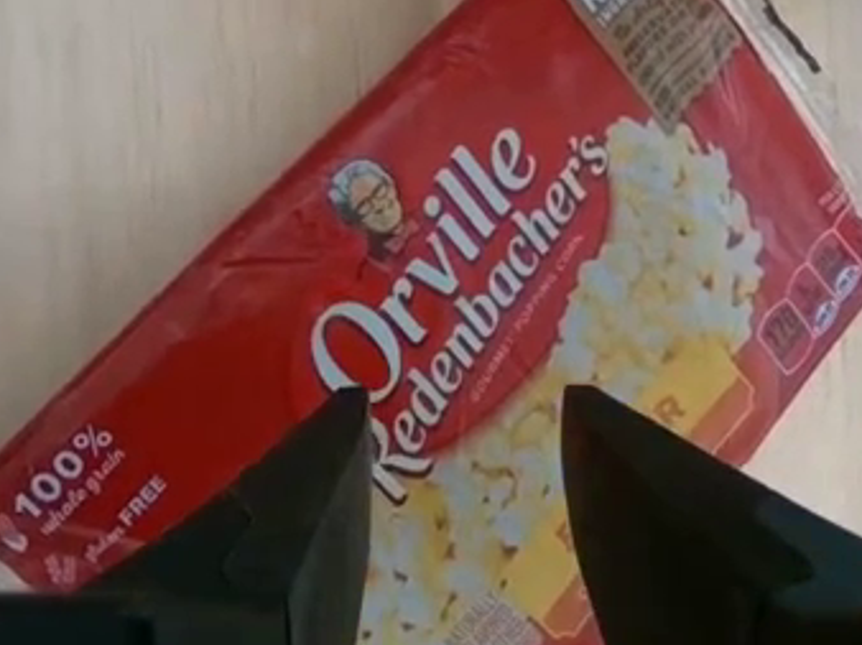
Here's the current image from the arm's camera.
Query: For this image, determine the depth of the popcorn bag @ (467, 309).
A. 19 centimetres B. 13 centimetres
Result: B. 13 centimetres
